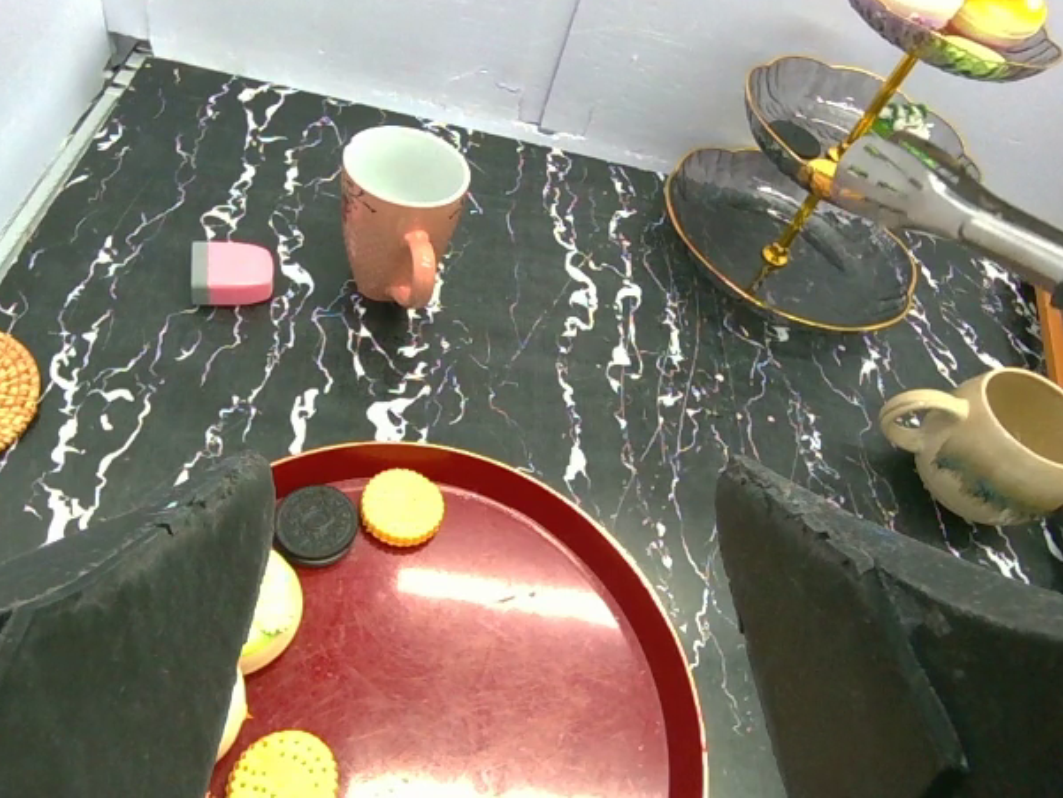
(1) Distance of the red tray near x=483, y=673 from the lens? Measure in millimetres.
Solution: Around 400 mm.
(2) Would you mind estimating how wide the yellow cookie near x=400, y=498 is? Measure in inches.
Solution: Close to 1.8 in.
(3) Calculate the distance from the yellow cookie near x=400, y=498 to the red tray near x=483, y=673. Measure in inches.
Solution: About 4.2 in.
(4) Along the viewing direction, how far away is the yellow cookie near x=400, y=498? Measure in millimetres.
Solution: The yellow cookie near x=400, y=498 sits about 439 mm away.
